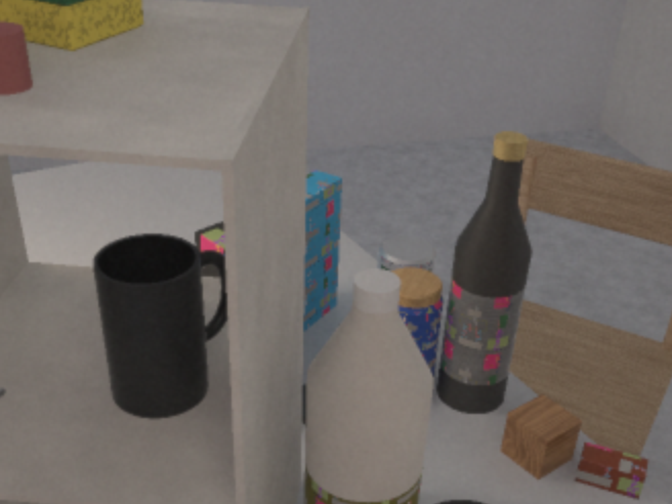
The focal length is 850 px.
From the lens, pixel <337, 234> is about 103 cm away.
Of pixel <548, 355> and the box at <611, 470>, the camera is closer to the box at <611, 470>.
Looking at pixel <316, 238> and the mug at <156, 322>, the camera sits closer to the mug at <156, 322>.
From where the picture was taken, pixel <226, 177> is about 37 cm away.
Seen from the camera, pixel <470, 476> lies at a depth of 83 cm.
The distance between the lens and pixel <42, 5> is 49 cm.
